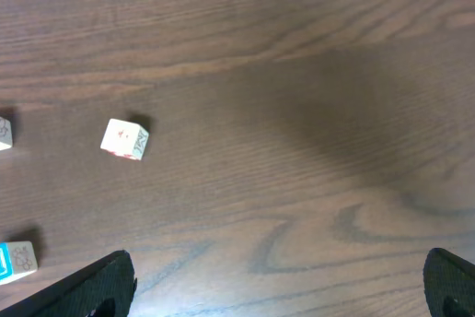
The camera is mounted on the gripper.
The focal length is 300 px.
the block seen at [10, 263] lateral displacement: 23 centimeters left
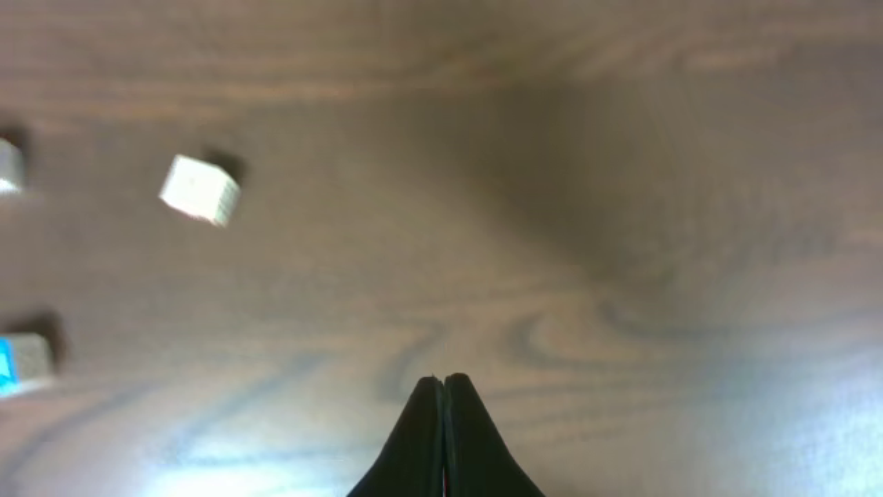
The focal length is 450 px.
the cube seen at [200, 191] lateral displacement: 15 centimeters left
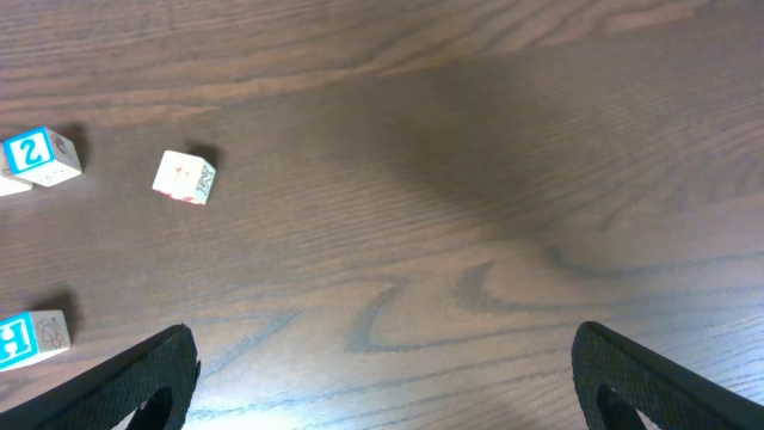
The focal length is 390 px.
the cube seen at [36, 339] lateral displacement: 23 centimeters left
